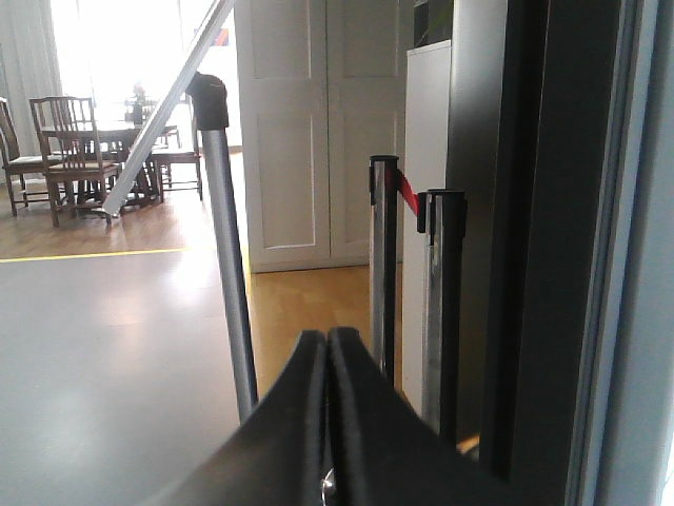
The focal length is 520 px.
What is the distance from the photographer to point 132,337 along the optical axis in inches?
82.62

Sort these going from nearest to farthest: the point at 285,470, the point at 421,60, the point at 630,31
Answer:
the point at 285,470, the point at 630,31, the point at 421,60

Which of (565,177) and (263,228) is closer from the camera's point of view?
(565,177)

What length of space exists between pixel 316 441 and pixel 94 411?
1842 millimetres

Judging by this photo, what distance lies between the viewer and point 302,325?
2074 millimetres

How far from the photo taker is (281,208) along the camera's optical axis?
8.021 ft

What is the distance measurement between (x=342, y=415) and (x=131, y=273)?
9.246ft

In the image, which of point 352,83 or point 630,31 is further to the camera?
point 352,83

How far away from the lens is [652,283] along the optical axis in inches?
10.79

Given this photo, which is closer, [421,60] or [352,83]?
[421,60]

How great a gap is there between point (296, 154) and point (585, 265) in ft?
7.045

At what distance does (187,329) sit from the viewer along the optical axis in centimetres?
213.2

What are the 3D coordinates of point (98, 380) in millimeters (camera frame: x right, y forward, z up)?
(-791, 1841, -518)

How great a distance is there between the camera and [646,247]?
28.2cm

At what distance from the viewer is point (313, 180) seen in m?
2.437

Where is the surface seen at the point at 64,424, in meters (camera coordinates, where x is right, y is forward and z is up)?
(-0.803, 1.628, -0.594)

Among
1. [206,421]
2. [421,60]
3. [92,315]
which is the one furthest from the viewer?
[92,315]

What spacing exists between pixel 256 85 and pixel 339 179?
56.8cm

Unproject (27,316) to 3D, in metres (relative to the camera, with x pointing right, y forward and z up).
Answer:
(-1.301, 2.306, -0.369)

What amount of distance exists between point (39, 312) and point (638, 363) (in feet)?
8.260

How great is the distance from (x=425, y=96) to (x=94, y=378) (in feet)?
4.830

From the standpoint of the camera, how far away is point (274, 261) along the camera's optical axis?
98.53 inches

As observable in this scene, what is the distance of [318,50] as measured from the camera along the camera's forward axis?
2.302m
